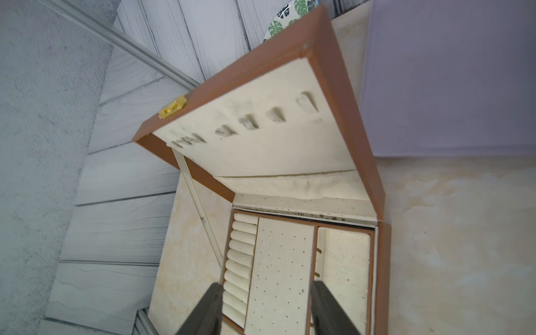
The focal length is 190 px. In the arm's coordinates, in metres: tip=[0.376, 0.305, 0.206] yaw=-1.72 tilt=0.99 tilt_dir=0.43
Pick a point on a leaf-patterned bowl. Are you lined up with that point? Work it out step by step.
Leaf-patterned bowl: at (291, 12)
Where the gripper would land, going straight down: (351, 264)
Offset right in the image: about -0.053 m
Offset up in the image: about 0.400 m
Image right, in the arm's axes = (cos(yaw), sin(yaw)) = (cos(-1.72), sin(-1.72)) = (-0.149, -0.989)
Image up, in the arm's axes = (-sin(yaw), cos(yaw)) = (0.989, -0.149)
Move = offset right * image right + offset up * image up = -0.053 * (-0.149, -0.989) + 0.400 * (0.989, -0.149) = (0.403, -0.007) m
Target = tip + move = (0.376, 0.305) + (0.403, -0.007) = (0.779, 0.298) m
Length of the move = sqrt(0.403^2 + (-0.007)^2) = 0.403 m
Lined up (within 0.02 m)? 0.403 >= 0.02, so no
